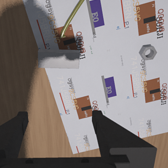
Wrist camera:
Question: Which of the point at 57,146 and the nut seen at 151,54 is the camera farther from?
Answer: The point at 57,146

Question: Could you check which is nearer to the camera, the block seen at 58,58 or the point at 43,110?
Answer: The block seen at 58,58

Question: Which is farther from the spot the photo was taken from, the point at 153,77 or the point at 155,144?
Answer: The point at 155,144

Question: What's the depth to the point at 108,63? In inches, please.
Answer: Approx. 14.0 inches

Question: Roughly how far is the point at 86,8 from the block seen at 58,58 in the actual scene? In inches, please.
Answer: Approx. 4.1 inches

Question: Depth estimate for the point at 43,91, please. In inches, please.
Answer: Approx. 14.3 inches

